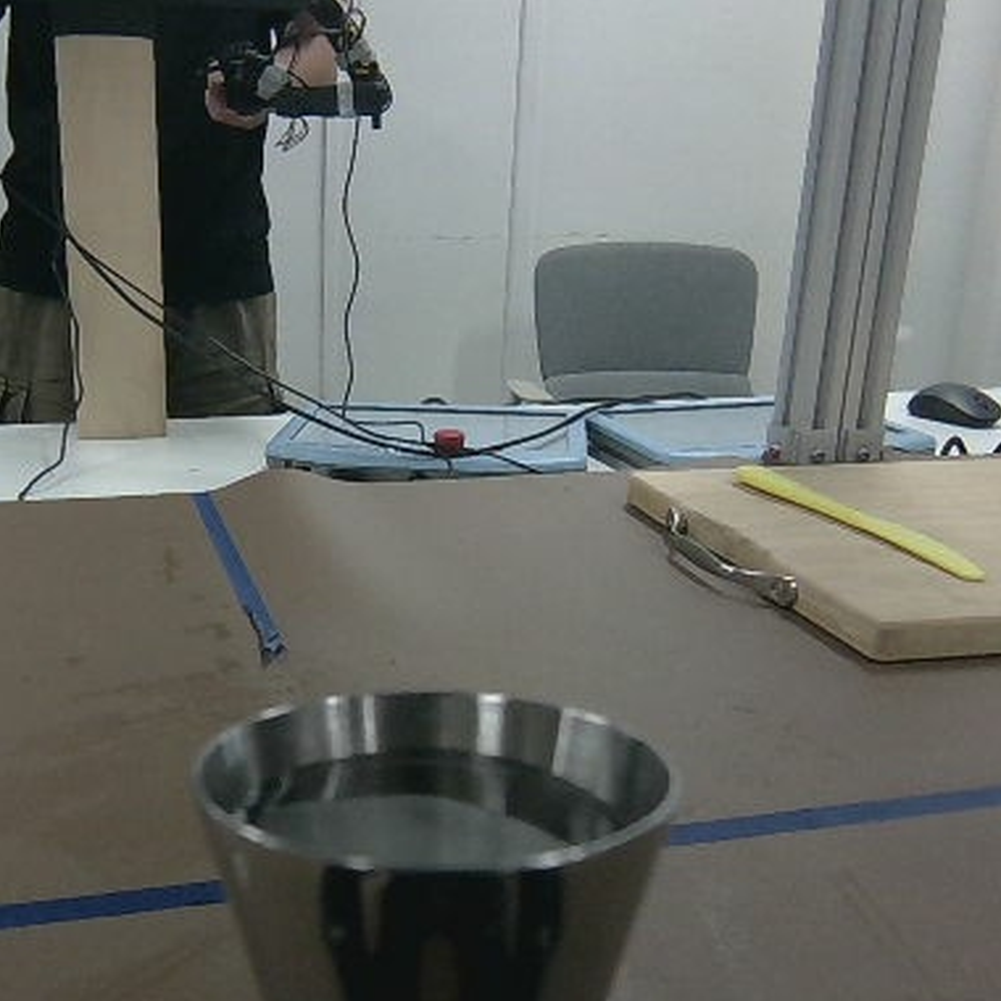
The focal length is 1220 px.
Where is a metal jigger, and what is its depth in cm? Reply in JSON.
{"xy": [464, 833], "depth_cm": 22.1}
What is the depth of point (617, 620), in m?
0.53
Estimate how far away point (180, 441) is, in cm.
129.5
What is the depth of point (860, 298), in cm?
73.9
